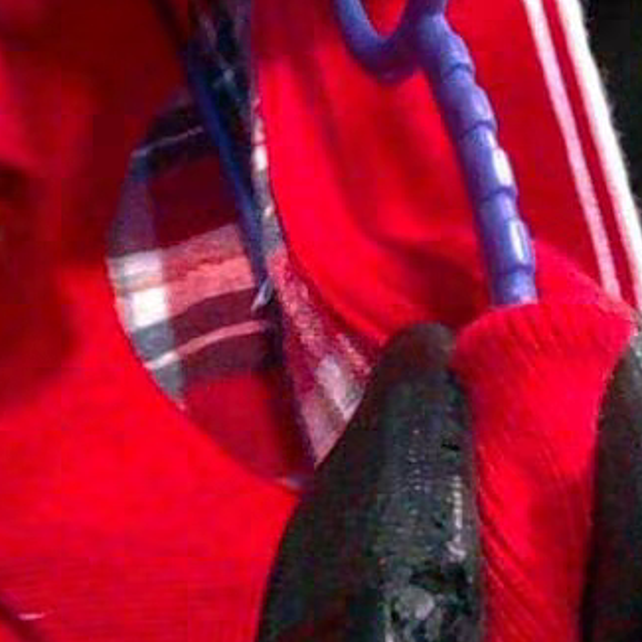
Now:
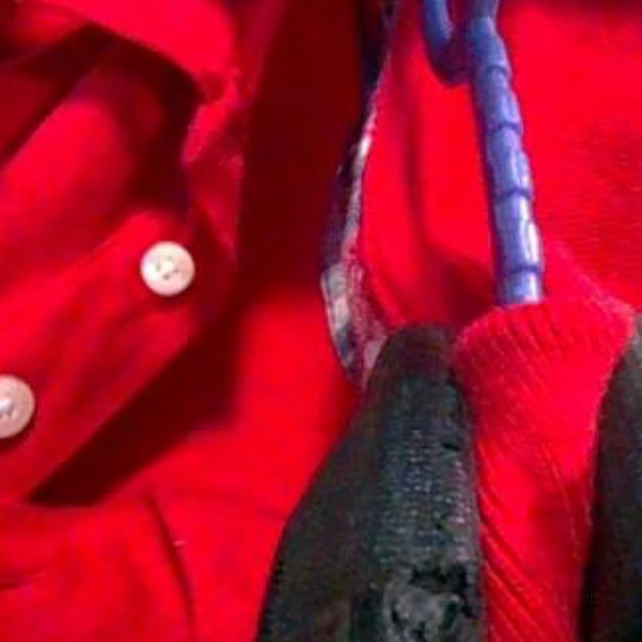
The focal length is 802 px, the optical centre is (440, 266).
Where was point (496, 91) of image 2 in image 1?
moved
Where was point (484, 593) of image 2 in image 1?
on the gripper
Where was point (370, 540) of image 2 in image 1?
on the gripper
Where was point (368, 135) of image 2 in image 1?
moved
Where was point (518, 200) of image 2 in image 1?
moved
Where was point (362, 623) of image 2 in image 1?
on the gripper
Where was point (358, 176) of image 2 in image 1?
moved
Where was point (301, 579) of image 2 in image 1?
on the gripper
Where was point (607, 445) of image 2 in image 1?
on the gripper
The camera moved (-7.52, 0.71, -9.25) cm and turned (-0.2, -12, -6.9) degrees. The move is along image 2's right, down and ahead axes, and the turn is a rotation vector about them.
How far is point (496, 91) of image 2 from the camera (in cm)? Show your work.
In image 1: it moved, so can't triangulate
Depth ≈ 9.7 cm
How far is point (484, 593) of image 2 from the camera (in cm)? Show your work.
In image 1: it moves with the camera, so can't triangulate
Depth ≈ 6.2 cm
